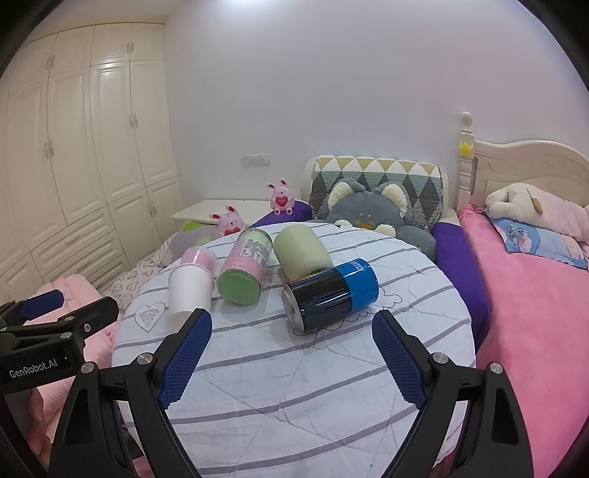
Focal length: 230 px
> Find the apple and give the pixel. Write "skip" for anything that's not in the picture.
skip
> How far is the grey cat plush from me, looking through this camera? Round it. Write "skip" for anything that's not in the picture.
0.9 m
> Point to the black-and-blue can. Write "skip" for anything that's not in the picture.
(331, 291)
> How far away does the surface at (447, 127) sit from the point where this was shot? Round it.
0.8 m
